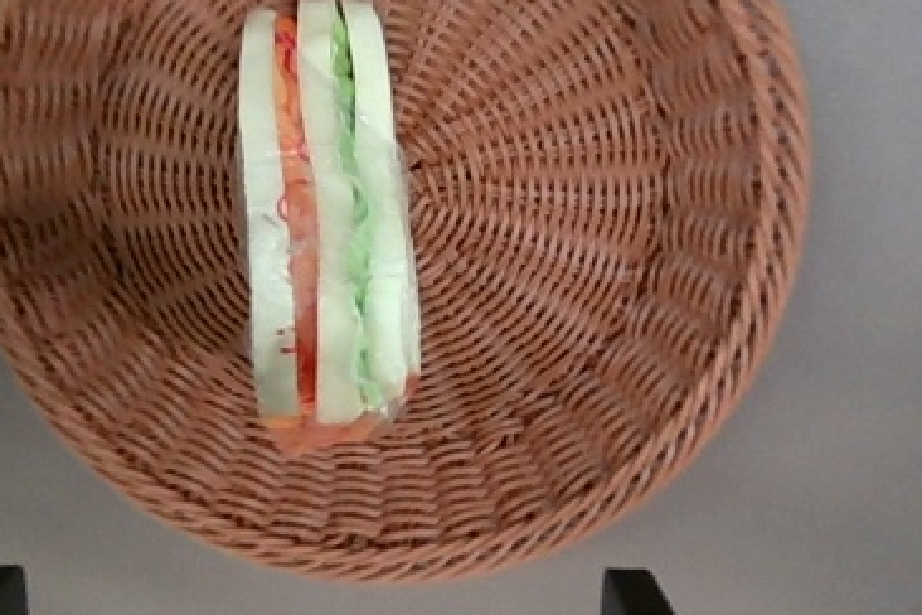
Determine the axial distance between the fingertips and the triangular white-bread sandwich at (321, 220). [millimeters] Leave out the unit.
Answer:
141
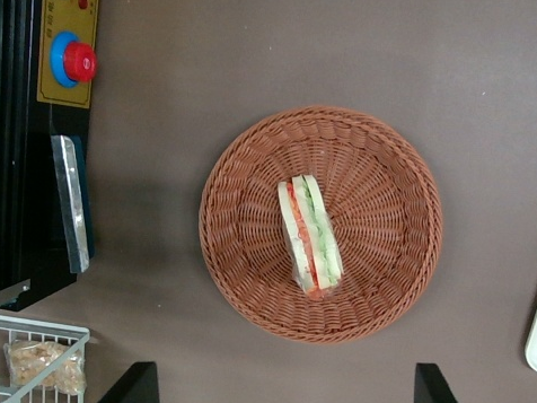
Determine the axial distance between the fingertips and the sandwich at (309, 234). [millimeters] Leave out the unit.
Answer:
333
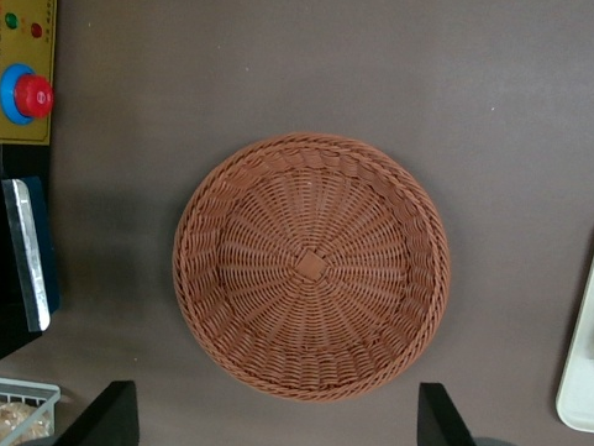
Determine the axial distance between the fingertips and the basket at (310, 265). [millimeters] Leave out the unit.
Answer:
381
